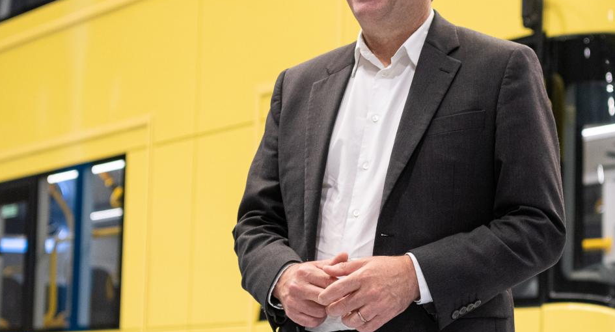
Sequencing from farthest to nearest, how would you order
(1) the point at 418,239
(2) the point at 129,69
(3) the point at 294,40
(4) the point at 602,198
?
(2) the point at 129,69, (3) the point at 294,40, (4) the point at 602,198, (1) the point at 418,239

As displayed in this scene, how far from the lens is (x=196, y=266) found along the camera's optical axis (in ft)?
22.2

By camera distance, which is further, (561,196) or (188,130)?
(188,130)

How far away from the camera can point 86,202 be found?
304 inches

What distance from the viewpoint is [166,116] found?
712cm

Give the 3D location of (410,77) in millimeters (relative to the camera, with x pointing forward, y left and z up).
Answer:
(2661, -184, 158)

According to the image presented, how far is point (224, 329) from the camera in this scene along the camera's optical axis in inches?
254

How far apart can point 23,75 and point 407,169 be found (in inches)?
247

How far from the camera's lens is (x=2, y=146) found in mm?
8668

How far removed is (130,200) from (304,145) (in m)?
4.70

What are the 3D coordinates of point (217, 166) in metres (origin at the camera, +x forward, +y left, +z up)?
(6.70, 0.40, 0.00)

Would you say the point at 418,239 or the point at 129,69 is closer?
the point at 418,239

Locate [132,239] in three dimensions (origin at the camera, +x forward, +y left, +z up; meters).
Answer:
(7.27, 0.85, -0.36)

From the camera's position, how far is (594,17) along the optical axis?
15.7ft

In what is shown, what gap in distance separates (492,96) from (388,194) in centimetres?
25

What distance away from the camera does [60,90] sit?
8084 millimetres

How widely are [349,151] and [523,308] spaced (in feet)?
7.66

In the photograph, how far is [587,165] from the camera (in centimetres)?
474

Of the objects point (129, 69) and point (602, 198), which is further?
point (129, 69)

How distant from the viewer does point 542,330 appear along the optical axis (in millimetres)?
4762

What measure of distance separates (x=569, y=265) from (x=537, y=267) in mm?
2315

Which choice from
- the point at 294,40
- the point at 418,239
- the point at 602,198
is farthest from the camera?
the point at 294,40

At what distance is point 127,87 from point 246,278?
4938 mm
